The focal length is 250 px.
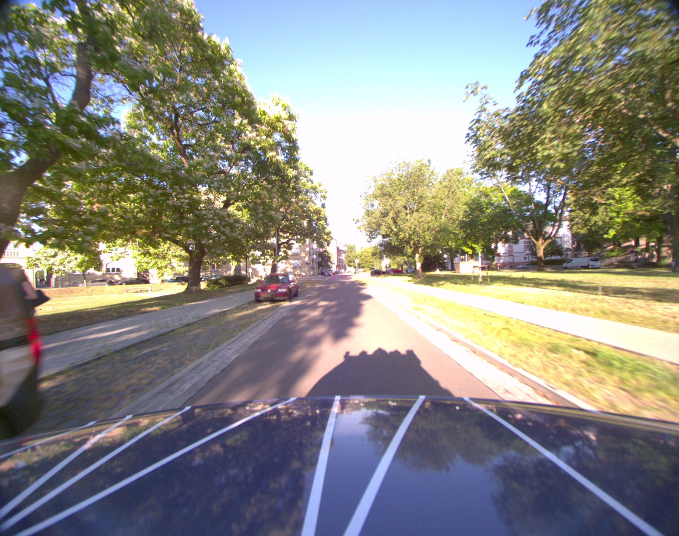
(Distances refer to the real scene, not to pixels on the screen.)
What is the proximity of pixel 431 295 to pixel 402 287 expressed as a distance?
520cm

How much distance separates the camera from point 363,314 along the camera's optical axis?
8.89 meters

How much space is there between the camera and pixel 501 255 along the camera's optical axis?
75462mm

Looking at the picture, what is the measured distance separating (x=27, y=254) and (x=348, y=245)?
72.9 m

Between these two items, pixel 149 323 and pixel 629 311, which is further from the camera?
pixel 149 323

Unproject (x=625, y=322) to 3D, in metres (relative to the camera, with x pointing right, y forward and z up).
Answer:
(6.57, 5.75, -1.27)

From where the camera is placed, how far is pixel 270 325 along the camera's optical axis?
776cm

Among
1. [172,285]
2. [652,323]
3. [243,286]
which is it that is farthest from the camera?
[172,285]

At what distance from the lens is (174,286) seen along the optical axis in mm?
37966

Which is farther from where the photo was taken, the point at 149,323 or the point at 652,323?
the point at 149,323

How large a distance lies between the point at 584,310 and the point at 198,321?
11614mm

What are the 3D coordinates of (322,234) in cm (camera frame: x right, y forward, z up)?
(-225, 3255, 440)

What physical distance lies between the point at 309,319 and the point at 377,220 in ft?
50.0

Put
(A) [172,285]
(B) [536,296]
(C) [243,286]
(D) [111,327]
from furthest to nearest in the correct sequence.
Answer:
(A) [172,285]
(C) [243,286]
(B) [536,296]
(D) [111,327]

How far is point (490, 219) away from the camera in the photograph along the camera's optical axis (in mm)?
13736

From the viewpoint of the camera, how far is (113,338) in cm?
623

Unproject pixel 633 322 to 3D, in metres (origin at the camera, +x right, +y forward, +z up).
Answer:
(6.68, 5.70, -1.25)

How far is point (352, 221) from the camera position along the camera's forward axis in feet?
104

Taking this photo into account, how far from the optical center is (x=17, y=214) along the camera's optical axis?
644cm

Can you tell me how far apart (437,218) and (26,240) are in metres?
24.2

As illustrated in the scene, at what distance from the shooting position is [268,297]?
38.2 ft

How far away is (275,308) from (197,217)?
7.48 metres

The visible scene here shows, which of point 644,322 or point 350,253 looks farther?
point 350,253
